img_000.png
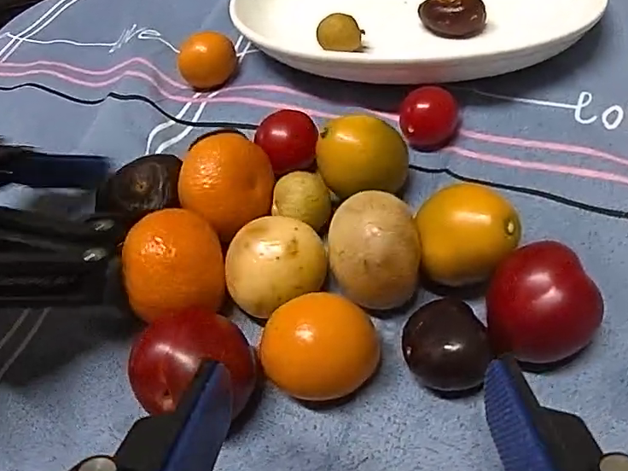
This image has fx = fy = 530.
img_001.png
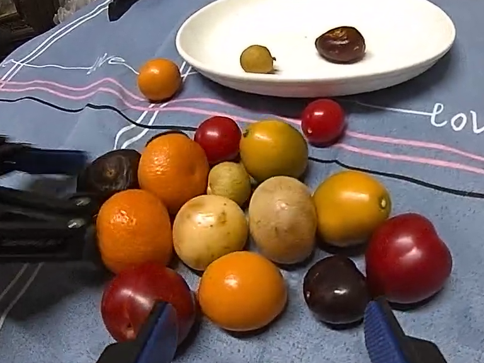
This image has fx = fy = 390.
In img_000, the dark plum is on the right.
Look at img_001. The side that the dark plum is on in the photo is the right.
